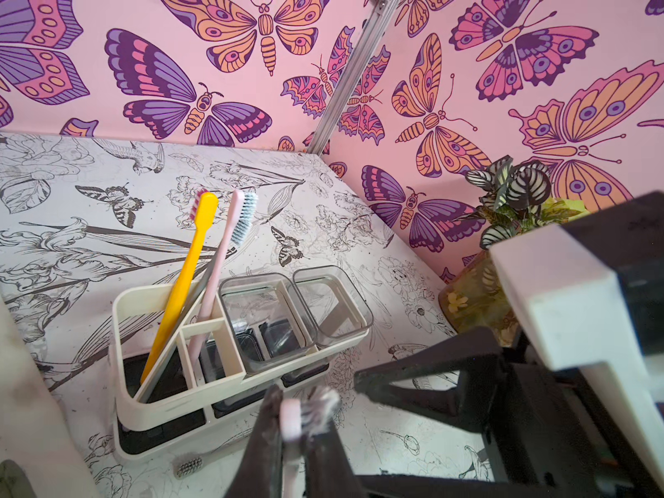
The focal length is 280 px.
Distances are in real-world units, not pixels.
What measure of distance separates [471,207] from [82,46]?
30.41 inches

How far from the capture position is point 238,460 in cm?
24.1

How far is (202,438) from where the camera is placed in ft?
0.78

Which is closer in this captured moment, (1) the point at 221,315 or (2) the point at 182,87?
(1) the point at 221,315

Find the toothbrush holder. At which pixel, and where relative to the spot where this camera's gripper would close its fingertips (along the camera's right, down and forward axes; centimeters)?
(169, 400), offset (-7.8, 3.1, 5.2)

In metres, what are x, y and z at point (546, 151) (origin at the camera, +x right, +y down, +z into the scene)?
(0.406, -0.176, 0.593)

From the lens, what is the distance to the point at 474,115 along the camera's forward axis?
64.6cm

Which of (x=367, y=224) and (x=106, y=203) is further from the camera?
(x=367, y=224)

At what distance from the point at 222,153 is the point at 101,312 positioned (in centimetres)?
41.6

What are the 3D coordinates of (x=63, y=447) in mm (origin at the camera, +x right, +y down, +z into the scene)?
(-191, 133, 177)

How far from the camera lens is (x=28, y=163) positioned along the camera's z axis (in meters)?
0.32

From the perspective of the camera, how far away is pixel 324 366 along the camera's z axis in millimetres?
333

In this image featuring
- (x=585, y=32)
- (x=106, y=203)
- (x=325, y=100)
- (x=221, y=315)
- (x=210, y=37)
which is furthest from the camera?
(x=325, y=100)

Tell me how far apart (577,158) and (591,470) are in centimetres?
62.3

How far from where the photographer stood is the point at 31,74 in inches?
13.35

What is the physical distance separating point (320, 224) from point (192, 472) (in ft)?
1.45

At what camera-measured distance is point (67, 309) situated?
23.9 centimetres

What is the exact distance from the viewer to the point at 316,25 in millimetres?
620
